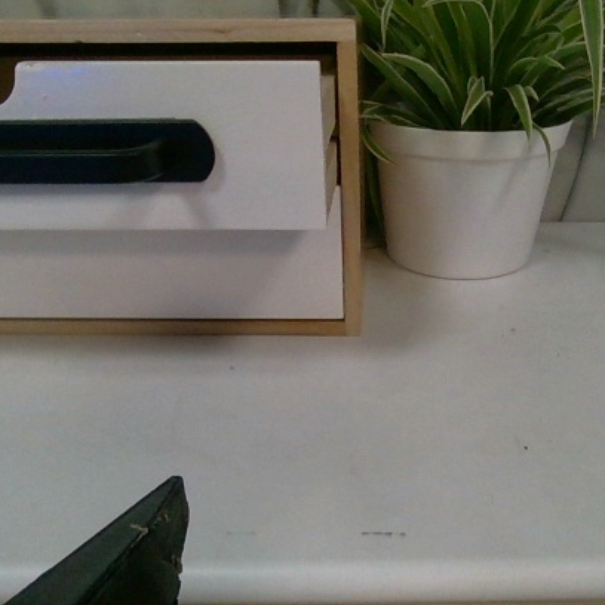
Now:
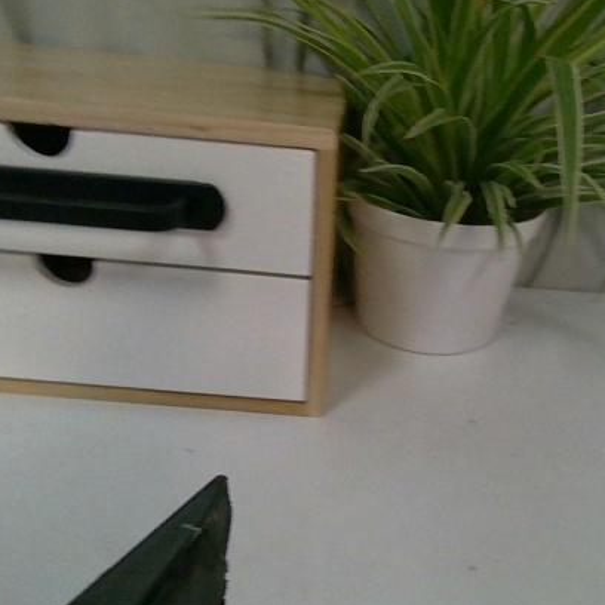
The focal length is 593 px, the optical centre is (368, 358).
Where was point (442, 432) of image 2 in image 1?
[483, 340]
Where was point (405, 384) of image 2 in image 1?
[442, 305]
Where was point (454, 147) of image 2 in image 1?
[473, 55]
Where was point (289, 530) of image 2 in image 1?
[335, 426]
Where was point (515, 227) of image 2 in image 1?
[543, 132]
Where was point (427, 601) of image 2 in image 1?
[481, 477]
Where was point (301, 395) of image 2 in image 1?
[339, 312]
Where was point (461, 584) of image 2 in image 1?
[515, 463]
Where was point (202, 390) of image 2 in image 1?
[239, 314]
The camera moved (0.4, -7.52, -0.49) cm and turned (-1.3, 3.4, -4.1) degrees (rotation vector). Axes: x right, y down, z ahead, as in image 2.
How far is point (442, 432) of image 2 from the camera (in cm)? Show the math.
Same point in image 1: (483, 340)
Lens distortion: small
Without the rotation = (483, 340) rotated by (1.3, -3.4, 4.1) degrees = (448, 334)
Shift in y = 334 - 432 = -98 px
Pixels from centre = 334 - 358 = -24 px
Depth = (focal length * move down - pixels from centre * move ahead) / shift = (593 * (-7.52) - (-24) * (-0.49)) / (-98) = (-4459.36 - 11.76) / (-98) = -4471.12 / (-98) = 45.6 cm
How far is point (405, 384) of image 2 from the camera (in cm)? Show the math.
Same point in image 1: (442, 305)
Lens distortion: small
Without the rotation = (442, 305) rotated by (1.3, -3.4, 4.1) degrees = (411, 296)
Shift in y = 296 - 384 = -88 px
Pixels from centre = 296 - 358 = -62 px
Depth = (focal length * move down - pixels from centre * move ahead) / shift = (593 * (-7.52) - (-62) * (-0.49)) / (-88) = (-4459.36 - 30.38) / (-88) = -4489.74 / (-88) = 51.0 cm
